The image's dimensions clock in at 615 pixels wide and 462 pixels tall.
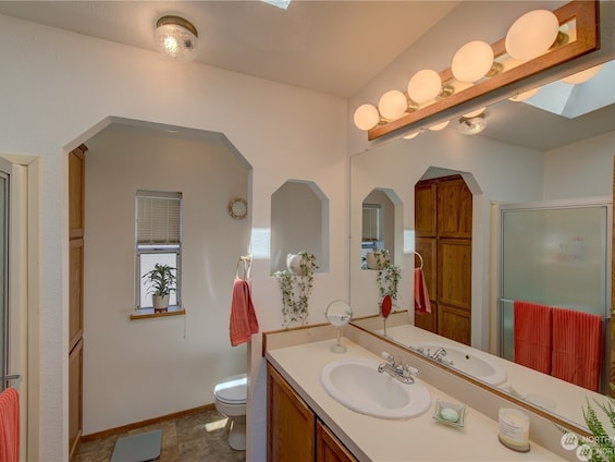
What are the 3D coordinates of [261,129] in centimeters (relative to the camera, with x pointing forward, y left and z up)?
(174, 28, 61)

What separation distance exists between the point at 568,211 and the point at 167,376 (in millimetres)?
2865

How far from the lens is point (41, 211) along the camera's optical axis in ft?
4.22

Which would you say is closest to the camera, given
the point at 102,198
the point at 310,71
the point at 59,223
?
the point at 59,223

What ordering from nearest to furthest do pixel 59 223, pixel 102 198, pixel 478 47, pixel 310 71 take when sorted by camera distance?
1. pixel 478 47
2. pixel 59 223
3. pixel 310 71
4. pixel 102 198

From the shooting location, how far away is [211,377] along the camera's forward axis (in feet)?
8.66

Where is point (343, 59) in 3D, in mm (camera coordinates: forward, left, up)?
(1571, -190, 921)

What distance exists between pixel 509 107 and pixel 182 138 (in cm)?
235

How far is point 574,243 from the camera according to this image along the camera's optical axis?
38.5 inches

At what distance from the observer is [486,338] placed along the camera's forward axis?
1232 millimetres

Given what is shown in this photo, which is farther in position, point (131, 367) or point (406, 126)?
point (131, 367)

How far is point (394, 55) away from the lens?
1.55 meters

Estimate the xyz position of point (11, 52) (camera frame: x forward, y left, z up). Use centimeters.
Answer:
(123, 130, 78)

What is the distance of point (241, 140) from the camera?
1.68 metres

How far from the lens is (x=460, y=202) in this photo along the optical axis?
133cm

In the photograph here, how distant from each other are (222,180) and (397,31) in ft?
6.10

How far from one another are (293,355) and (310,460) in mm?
515

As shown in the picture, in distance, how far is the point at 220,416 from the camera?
99.6 inches

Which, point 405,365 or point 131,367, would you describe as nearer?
point 405,365

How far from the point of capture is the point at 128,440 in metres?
2.17

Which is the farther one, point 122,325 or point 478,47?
point 122,325

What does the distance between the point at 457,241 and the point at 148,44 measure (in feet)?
5.76

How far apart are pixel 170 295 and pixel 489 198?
2.53m
